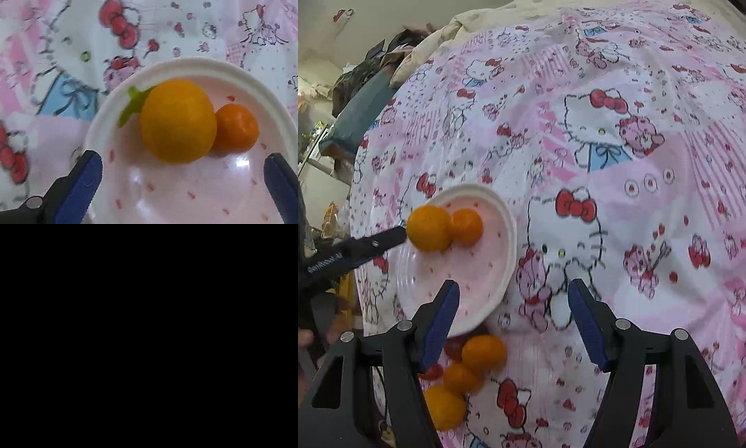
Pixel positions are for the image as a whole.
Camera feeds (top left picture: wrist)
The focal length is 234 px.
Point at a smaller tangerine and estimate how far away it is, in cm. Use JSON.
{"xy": [236, 128], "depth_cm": 18.8}
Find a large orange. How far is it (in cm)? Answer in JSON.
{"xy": [178, 121], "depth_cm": 15.2}
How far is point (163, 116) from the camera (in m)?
0.152
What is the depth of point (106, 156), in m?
0.166
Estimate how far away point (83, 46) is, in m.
0.194
